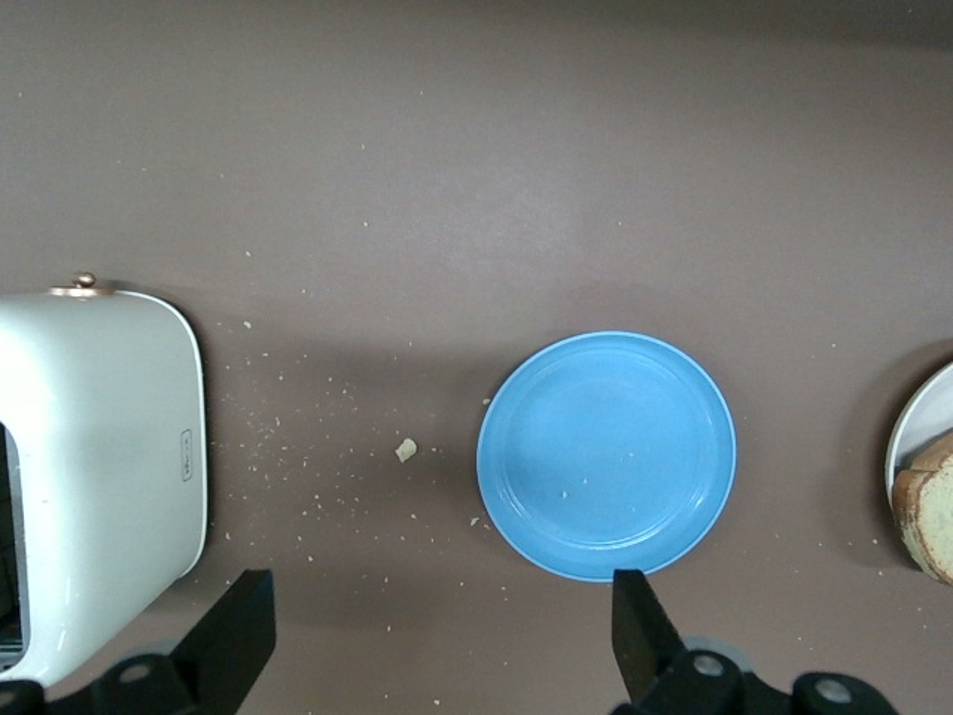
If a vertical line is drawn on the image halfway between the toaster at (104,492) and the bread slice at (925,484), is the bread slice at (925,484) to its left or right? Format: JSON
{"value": "right"}
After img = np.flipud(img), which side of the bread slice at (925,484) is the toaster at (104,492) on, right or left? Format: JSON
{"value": "left"}
